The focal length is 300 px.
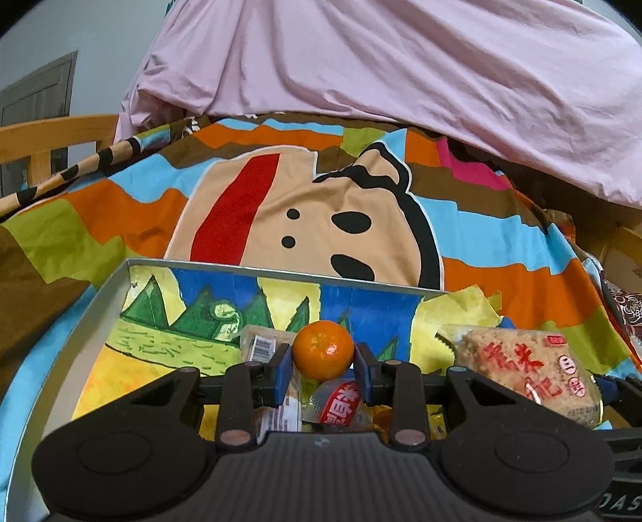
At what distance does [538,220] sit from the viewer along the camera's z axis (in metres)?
0.402

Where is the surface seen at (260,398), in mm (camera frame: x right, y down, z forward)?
(-23, 43, 101)

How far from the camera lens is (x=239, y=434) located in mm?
61

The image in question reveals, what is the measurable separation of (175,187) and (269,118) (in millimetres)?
244

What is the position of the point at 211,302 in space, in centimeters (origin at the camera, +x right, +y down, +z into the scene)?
(-9.3, 2.0, 23.5)

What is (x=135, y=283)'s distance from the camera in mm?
224

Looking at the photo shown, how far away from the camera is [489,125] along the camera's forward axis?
1.357 feet

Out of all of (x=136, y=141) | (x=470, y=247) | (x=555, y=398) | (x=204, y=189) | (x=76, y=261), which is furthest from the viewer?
(x=136, y=141)

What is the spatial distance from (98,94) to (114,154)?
0.832 m

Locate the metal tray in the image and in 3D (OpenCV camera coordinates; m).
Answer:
(104, 297), at (-0.172, 0.015, 0.188)

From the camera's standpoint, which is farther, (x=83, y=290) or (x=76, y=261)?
(x=76, y=261)

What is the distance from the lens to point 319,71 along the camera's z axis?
0.488 m

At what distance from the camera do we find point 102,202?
25.5 cm

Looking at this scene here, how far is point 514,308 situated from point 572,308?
0.116 meters

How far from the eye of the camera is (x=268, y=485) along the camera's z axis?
4.5 cm

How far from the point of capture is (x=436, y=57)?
423 millimetres

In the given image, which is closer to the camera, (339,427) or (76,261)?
(339,427)

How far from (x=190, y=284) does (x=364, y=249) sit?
0.181 m
